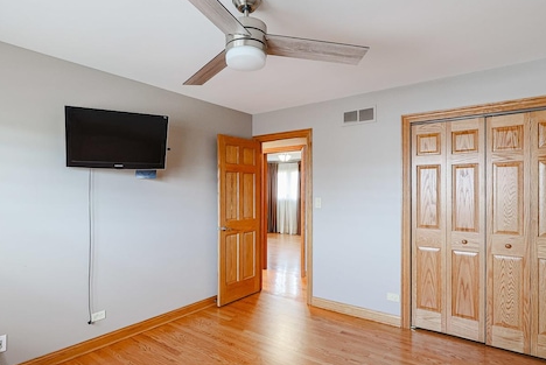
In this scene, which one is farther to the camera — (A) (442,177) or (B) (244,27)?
(A) (442,177)

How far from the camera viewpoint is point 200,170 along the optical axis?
146 inches

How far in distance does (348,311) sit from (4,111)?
3634mm

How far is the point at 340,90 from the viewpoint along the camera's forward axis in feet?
11.2

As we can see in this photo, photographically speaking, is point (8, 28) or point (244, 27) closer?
point (244, 27)

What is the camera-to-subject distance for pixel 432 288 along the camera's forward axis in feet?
10.3

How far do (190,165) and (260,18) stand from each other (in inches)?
79.8

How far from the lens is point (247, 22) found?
1.60 meters

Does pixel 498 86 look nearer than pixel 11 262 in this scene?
No

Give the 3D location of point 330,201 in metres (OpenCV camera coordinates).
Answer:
(0.66, 0.22, 3.71)

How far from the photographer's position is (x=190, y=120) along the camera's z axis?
142 inches

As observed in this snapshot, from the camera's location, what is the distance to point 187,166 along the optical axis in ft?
11.7

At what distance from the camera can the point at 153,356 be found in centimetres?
260

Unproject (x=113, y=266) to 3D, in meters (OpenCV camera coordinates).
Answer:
(-1.47, 0.77, 2.85)

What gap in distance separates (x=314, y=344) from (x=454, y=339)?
1301mm

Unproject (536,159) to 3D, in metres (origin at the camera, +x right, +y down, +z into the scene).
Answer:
(2.14, -0.19, 2.70)

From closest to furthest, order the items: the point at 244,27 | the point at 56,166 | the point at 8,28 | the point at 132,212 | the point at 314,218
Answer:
the point at 244,27 → the point at 8,28 → the point at 56,166 → the point at 132,212 → the point at 314,218

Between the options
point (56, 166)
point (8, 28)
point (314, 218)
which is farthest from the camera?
point (314, 218)

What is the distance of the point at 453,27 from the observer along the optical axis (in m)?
2.15

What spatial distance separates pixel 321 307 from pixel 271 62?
2.74 metres

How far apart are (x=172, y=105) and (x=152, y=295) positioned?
2.00 m

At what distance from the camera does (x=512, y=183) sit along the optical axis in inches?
110

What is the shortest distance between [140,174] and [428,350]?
10.0 ft
